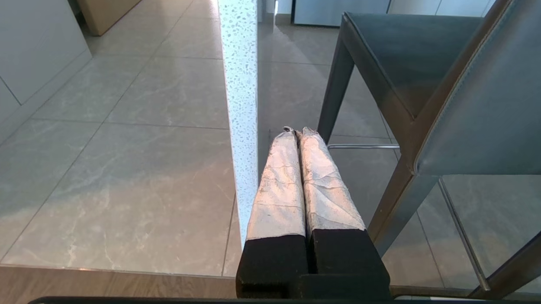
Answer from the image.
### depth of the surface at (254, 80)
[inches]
13

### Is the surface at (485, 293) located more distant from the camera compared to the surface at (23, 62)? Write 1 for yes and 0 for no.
0

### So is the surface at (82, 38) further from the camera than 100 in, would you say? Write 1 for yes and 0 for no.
0

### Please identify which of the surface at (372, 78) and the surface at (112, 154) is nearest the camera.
surface at (372, 78)

